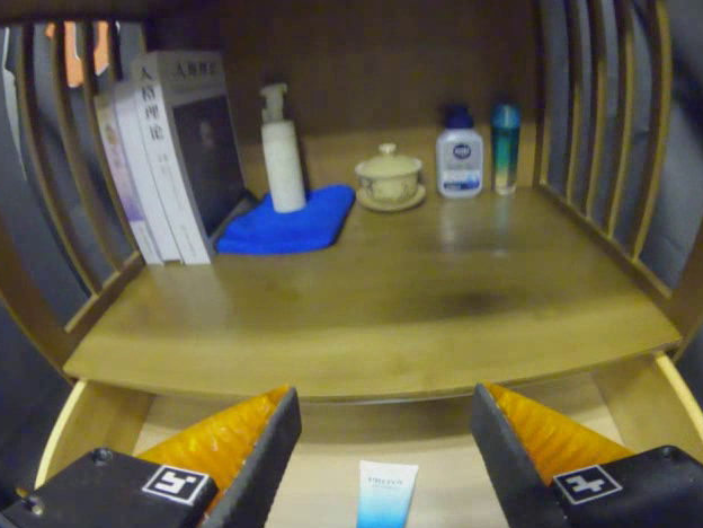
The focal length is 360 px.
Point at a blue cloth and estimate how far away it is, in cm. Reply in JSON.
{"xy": [291, 225], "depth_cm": 39.5}
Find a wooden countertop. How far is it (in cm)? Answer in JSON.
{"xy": [383, 311], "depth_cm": 27.8}
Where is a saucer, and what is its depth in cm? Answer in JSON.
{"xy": [391, 208], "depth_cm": 43.4}
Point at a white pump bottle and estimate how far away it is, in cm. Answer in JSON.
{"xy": [281, 155], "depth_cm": 41.8}
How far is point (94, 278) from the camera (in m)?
0.274
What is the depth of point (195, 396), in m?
0.205
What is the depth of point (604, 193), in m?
0.334
